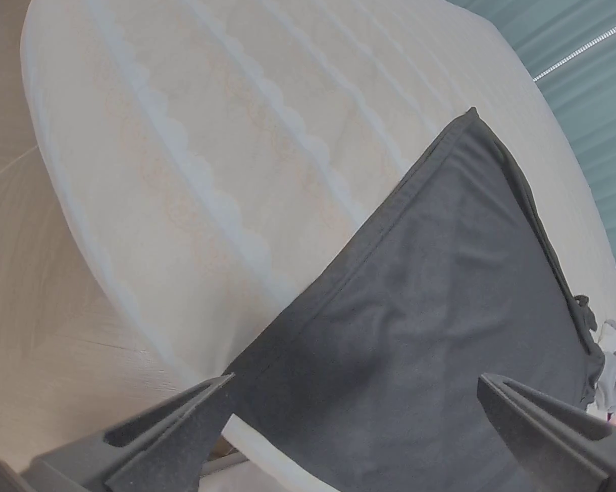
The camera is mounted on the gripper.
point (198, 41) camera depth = 7 in
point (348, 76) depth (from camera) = 9 in
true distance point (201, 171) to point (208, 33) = 5 in
